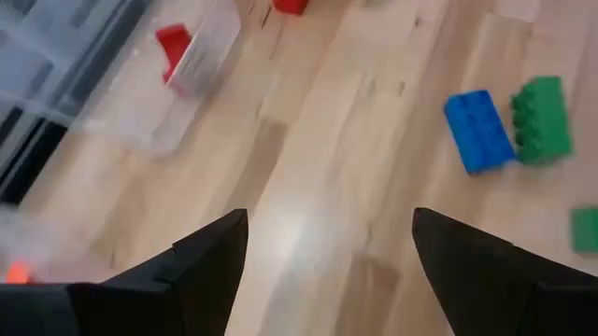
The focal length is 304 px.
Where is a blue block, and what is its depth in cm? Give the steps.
Position in the image: (478, 130)
Opposite edges: (463, 93), (493, 169)
Size in the image = sqrt((493 - 463)^2 + (169 - 93)^2) = 82 px
Actual size: about 6.8 cm
Distance from the camera = focal length * actual size / size in the image = 304 * 6.8 / 82 = 25.2 cm
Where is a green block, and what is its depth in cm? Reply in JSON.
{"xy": [541, 119], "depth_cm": 23.0}
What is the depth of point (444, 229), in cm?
8.7
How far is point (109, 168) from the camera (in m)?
0.299
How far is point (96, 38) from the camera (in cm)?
32.1
